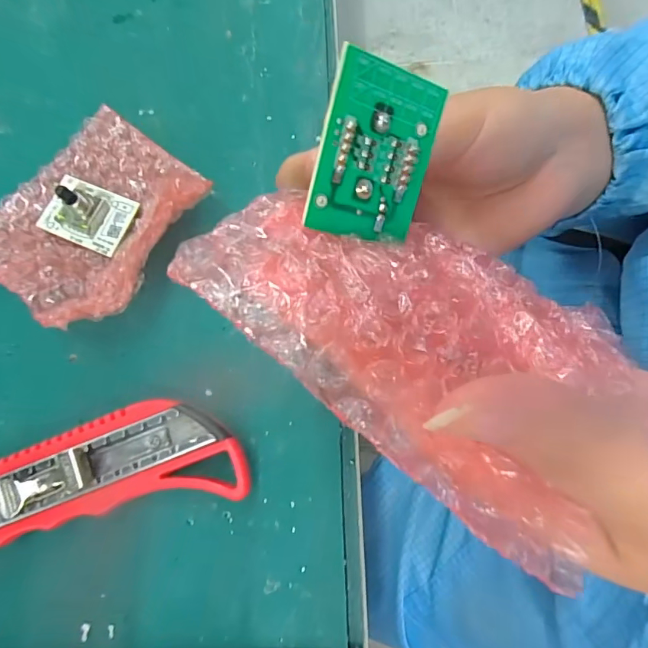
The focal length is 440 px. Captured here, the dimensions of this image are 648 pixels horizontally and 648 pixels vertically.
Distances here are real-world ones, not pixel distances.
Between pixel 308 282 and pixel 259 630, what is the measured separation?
153mm

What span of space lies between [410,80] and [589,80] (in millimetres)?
130

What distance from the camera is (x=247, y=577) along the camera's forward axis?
18.2 cm

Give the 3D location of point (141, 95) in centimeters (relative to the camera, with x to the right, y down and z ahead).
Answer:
(-9.9, -12.5, 24.1)

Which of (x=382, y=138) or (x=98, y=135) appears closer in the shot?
(x=382, y=138)

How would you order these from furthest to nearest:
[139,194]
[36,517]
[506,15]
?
[506,15]
[139,194]
[36,517]

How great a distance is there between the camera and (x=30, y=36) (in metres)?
0.256

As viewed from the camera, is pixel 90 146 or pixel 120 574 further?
pixel 90 146

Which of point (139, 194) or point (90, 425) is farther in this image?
point (139, 194)

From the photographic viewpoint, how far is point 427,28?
1197 mm

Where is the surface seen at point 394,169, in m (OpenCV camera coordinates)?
(0.018, -0.040, 0.114)

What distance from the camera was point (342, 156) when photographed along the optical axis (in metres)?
0.108

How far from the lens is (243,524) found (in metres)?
0.186

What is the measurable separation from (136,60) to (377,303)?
0.238 m

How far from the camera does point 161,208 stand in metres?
0.189

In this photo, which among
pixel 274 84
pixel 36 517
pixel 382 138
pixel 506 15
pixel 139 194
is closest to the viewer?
pixel 382 138

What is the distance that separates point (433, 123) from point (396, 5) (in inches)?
53.51

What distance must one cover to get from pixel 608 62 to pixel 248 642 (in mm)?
284

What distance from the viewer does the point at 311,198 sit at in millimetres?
108

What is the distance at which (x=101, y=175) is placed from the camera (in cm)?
22.6

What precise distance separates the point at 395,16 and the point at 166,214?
1.301 metres

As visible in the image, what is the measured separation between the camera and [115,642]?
0.577ft

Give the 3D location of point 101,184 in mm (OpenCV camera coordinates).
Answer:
(-113, -71, 226)
